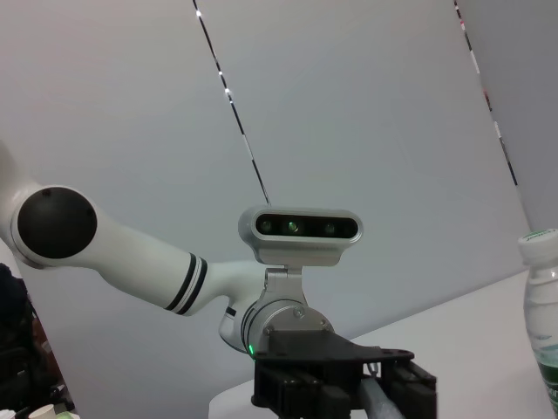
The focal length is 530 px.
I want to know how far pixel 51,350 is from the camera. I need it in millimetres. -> 805
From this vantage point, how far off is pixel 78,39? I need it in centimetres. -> 79
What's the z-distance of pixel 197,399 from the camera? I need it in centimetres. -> 83
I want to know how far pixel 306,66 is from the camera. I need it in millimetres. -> 841
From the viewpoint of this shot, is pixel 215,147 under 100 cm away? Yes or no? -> yes
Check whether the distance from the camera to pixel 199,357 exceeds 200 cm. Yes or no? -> no
